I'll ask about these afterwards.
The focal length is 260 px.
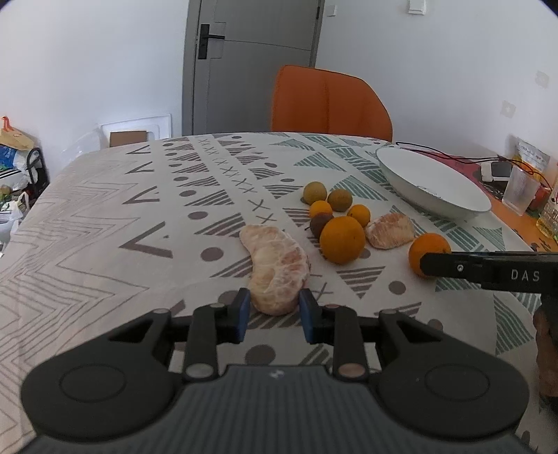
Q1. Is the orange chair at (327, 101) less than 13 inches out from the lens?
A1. no

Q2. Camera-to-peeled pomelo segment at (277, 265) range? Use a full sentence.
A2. The depth at the peeled pomelo segment at (277, 265) is 6.5 inches.

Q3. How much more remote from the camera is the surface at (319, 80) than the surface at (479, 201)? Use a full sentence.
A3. How much farther the surface at (319, 80) is than the surface at (479, 201) from the camera: 16.9 inches.

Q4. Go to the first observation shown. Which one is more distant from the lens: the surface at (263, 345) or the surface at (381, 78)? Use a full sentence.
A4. Measured from the camera, the farther of the surface at (263, 345) and the surface at (381, 78) is the surface at (381, 78).

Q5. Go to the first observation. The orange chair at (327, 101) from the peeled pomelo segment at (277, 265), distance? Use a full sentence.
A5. A straight line from the orange chair at (327, 101) to the peeled pomelo segment at (277, 265) would be 31.1 inches long.

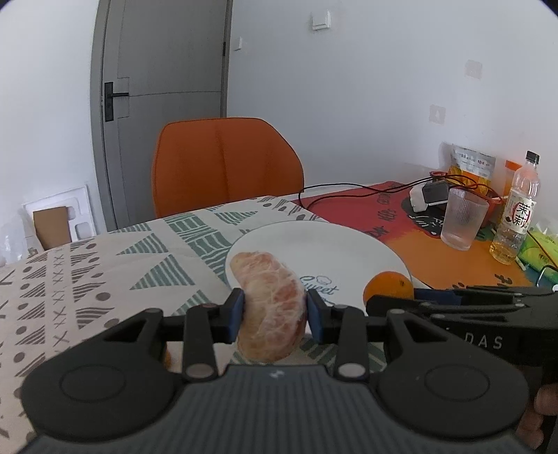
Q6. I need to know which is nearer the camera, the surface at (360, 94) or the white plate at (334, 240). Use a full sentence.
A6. Of the two, the surface at (360, 94) and the white plate at (334, 240), the one nearest the camera is the white plate at (334, 240).

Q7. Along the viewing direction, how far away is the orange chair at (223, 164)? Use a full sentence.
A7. Relative to the camera, the orange chair at (223, 164) sits at a depth of 29.3 inches.

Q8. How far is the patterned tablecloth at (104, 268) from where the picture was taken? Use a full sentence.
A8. Seen from the camera, the patterned tablecloth at (104, 268) lies at a depth of 11.4 inches.

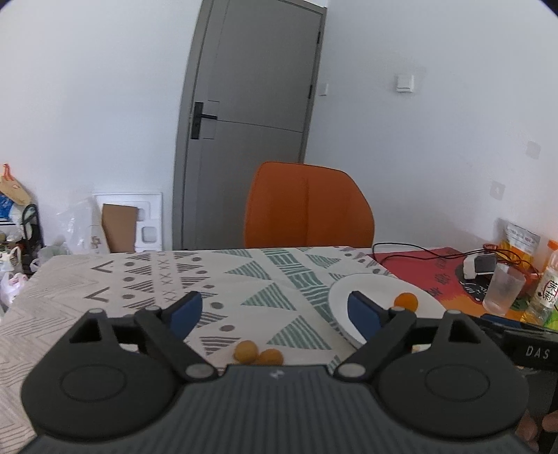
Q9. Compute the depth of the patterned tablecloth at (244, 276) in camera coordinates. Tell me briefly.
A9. The patterned tablecloth at (244, 276) sits 16.9 inches from the camera.

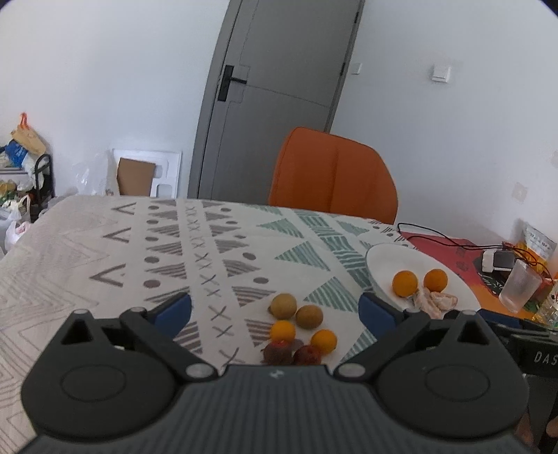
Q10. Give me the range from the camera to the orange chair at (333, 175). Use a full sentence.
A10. From where the picture was taken, the orange chair at (333, 175) is about 32.1 inches away.

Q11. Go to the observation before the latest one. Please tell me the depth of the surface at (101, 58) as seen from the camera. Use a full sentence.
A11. The camera sees the surface at (101, 58) at a depth of 40.0 inches.

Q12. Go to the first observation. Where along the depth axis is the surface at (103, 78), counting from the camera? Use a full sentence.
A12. The z-distance from the camera to the surface at (103, 78) is 41.7 inches.

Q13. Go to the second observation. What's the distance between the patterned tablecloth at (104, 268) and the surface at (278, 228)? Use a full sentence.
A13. Measured in 3D, the distance from the patterned tablecloth at (104, 268) to the surface at (278, 228) is 9.6 inches.

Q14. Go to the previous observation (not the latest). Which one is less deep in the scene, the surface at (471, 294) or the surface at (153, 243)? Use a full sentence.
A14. Looking at the surface at (471, 294) and the surface at (153, 243), what sits nearer the lens is the surface at (471, 294).

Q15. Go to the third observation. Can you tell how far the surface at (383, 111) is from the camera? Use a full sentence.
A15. Seen from the camera, the surface at (383, 111) lies at a depth of 42.6 inches.

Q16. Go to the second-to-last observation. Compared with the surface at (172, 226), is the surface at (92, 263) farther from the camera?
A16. no

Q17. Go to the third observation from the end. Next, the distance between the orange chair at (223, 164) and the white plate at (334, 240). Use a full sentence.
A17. The orange chair at (223, 164) and the white plate at (334, 240) sit about 20.1 inches from each other.

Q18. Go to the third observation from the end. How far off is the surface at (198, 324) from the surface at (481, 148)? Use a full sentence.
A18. Going straight from the surface at (481, 148) to the surface at (198, 324) covers 31.6 inches.

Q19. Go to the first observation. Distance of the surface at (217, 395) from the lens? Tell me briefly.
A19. The surface at (217, 395) sits 2.0 inches from the camera.

